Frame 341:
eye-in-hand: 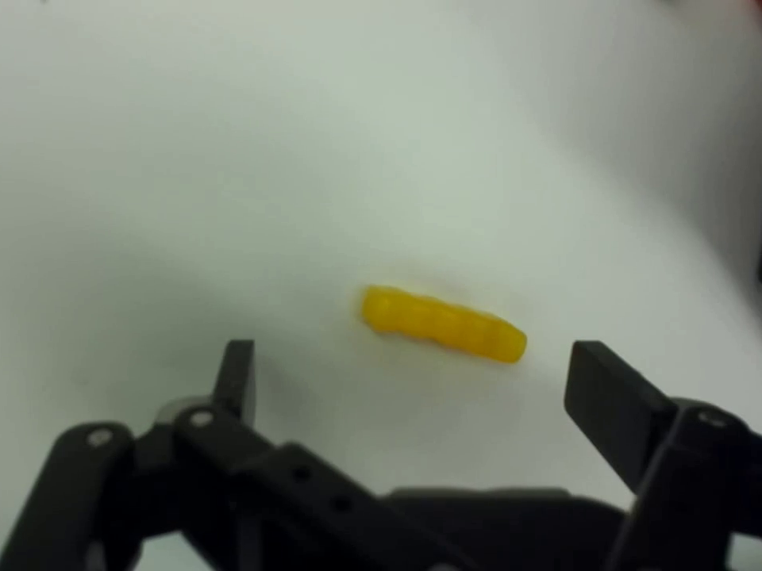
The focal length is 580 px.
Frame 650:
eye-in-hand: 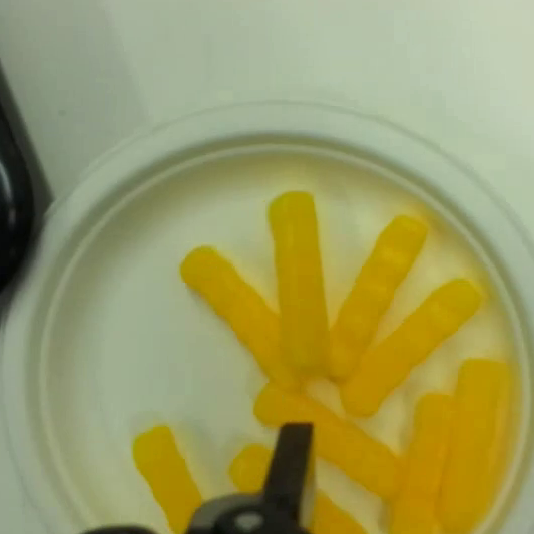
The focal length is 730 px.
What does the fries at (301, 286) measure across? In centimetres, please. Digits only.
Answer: 1.4
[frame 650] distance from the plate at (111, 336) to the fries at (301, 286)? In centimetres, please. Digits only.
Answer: 6.7
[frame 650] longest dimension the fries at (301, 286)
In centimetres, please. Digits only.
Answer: 5.4
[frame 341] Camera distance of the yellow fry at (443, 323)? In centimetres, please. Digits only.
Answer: 18.1
